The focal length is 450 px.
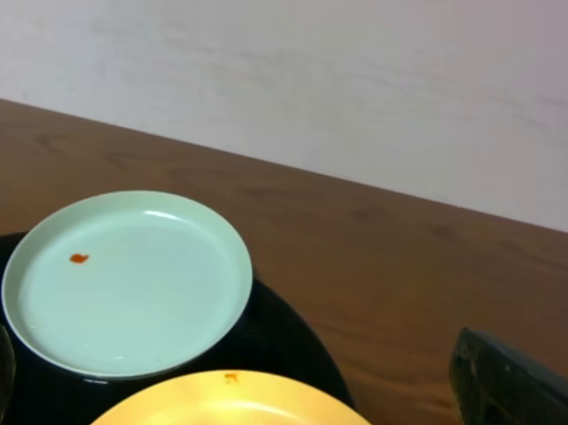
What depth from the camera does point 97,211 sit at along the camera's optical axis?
377mm

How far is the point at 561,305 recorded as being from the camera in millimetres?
454

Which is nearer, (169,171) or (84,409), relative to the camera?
(84,409)

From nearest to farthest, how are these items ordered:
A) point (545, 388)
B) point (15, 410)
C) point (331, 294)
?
point (545, 388) < point (15, 410) < point (331, 294)

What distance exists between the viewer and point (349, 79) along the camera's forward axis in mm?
539

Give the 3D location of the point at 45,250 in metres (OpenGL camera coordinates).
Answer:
(-0.192, -0.031, -0.337)

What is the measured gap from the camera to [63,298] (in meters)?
0.312

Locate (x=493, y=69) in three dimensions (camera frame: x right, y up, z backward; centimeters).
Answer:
(22.9, 16.0, -52.0)

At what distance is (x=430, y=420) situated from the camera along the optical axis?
12.14 inches

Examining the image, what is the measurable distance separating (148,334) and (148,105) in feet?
1.288

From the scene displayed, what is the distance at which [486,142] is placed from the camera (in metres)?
0.560

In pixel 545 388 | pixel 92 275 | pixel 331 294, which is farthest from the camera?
pixel 331 294

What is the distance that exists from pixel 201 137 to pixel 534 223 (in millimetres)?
441

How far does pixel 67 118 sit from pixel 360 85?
0.427 meters

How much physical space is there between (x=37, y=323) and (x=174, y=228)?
0.140 m

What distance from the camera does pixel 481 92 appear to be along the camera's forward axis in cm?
53.3

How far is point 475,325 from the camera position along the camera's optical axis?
40.2 cm

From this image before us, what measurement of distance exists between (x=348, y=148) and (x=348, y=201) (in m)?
0.072

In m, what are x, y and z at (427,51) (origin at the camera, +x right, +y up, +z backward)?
(0.158, 0.180, -0.513)

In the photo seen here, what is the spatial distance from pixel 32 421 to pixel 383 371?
0.238 metres

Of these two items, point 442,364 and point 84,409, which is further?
point 442,364

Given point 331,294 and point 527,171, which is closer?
point 331,294

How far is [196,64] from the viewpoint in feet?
1.846
